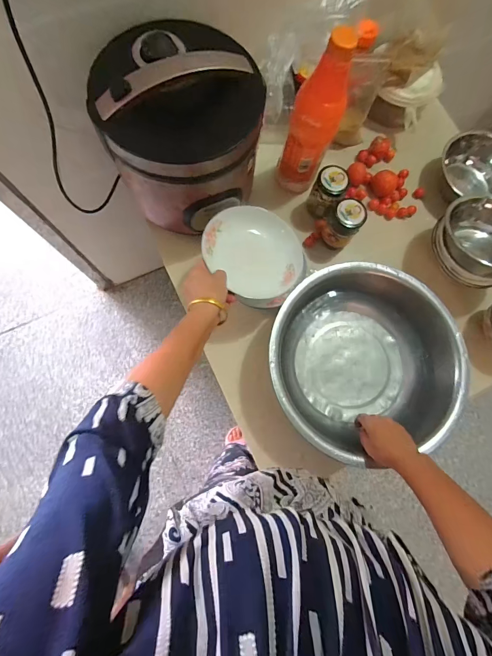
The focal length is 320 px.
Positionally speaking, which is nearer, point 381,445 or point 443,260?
point 381,445

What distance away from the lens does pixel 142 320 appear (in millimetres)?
1170

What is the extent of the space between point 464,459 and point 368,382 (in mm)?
851

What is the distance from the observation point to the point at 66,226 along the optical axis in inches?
37.41

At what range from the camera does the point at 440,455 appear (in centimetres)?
113.0

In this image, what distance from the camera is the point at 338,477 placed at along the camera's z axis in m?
1.109

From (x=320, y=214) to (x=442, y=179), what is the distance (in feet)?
0.920

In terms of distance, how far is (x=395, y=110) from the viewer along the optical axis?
2.355 feet

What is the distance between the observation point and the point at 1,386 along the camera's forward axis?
109.5cm

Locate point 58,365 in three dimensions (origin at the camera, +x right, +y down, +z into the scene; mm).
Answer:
(-661, 132, 1126)

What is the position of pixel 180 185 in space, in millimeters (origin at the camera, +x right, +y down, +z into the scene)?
(-104, -226, 503)

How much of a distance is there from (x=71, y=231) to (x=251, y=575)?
1029 millimetres

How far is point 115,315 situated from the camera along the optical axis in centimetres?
119.0

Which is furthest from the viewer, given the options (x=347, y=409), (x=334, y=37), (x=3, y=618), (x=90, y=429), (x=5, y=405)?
(x=5, y=405)

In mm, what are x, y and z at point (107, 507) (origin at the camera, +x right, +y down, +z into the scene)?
(-99, 128, 228)

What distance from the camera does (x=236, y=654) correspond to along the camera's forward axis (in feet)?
0.543

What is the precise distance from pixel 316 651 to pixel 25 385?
1.222m

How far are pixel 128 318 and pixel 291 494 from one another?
961mm

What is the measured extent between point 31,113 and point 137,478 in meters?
0.709

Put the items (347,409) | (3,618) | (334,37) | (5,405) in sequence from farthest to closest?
(5,405) > (347,409) > (334,37) > (3,618)

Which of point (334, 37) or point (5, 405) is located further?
point (5, 405)

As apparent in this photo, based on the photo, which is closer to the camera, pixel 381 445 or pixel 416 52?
pixel 381 445

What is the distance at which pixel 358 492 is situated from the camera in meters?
1.108
